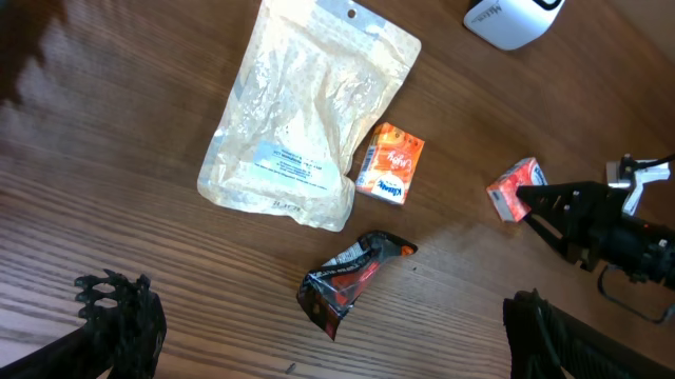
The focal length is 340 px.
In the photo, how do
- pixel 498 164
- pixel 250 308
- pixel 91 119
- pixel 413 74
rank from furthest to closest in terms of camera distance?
pixel 498 164
pixel 413 74
pixel 250 308
pixel 91 119

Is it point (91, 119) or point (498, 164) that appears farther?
point (498, 164)

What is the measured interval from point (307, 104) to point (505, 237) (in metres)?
0.324

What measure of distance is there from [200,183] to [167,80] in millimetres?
95

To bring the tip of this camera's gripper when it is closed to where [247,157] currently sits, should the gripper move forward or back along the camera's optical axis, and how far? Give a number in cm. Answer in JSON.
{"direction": "forward", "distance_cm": 20.9}

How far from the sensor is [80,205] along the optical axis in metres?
0.278

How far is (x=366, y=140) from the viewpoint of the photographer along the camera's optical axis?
1.220ft

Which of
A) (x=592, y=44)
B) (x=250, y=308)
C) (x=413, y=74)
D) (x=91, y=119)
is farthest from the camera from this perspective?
(x=592, y=44)

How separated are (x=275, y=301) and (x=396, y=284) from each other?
0.458 ft

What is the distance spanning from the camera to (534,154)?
47.1 centimetres

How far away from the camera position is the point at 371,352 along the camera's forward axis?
0.389 meters

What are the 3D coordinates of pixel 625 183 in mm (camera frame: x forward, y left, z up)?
(383, -325, 8)

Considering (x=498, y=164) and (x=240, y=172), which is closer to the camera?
(x=240, y=172)

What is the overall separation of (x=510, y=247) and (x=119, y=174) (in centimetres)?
46.4

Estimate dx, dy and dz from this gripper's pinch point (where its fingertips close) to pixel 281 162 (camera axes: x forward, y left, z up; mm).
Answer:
(216, 51, 59)

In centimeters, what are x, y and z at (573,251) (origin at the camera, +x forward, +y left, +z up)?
(39.0, -26.9, -7.0)

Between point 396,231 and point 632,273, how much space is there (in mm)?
245

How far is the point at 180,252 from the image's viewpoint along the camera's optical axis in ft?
1.012

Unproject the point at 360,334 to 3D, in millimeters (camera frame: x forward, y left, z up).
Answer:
(382, -24, -161)

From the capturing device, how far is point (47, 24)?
265 mm

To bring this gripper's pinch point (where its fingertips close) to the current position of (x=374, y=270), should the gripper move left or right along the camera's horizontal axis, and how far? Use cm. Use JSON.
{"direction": "right", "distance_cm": 3.9}

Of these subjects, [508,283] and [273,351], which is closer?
[273,351]

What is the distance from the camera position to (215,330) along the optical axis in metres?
0.323

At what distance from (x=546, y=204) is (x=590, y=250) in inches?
2.51

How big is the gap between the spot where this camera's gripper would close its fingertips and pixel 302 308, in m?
0.277

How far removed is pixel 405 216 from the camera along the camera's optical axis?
0.397 m

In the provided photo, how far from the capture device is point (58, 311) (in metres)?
0.276
